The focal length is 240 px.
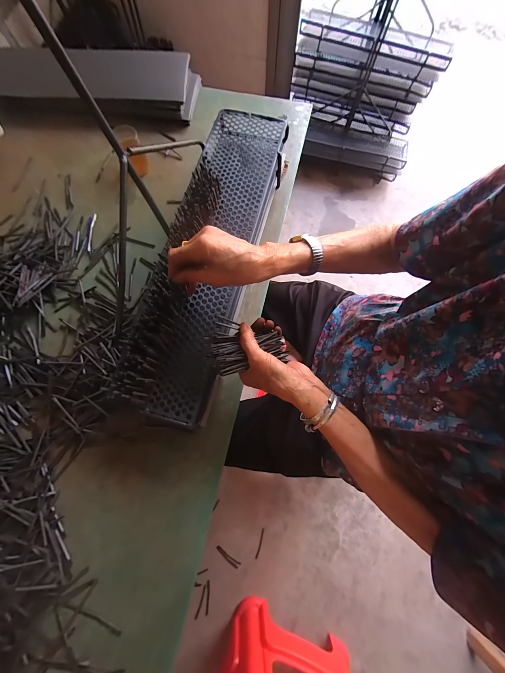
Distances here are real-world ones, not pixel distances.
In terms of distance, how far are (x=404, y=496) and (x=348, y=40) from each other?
1.670 metres

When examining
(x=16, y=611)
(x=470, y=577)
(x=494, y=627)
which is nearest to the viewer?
(x=494, y=627)

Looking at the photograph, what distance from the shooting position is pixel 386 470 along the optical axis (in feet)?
0.941

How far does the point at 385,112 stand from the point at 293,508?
73.38 inches

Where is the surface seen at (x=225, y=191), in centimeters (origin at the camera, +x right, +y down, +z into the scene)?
(-5.0, -26.8, 45.0)

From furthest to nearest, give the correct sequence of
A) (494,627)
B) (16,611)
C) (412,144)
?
1. (412,144)
2. (16,611)
3. (494,627)

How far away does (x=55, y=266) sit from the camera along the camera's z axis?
0.496m

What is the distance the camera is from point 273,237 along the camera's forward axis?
1.745 ft

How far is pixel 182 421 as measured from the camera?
352 millimetres

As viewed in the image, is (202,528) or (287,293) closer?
(202,528)

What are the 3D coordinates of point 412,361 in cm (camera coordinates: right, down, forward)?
(18.1, 2.9, 27.5)

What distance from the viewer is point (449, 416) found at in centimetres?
21.6

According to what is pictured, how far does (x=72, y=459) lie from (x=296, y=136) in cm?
83.6

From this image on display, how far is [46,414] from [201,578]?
0.825 meters

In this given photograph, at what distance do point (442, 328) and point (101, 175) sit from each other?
746 mm

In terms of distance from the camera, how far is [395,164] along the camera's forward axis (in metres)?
1.216

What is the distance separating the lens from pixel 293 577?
0.830 m

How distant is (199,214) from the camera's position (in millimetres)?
402

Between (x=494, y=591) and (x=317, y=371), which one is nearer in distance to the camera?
(x=494, y=591)

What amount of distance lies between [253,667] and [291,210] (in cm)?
168.7

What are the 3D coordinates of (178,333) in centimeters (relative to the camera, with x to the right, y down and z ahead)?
(-11.7, -0.4, 38.5)

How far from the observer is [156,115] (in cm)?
59.9

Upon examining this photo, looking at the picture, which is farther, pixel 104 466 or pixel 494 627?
pixel 104 466
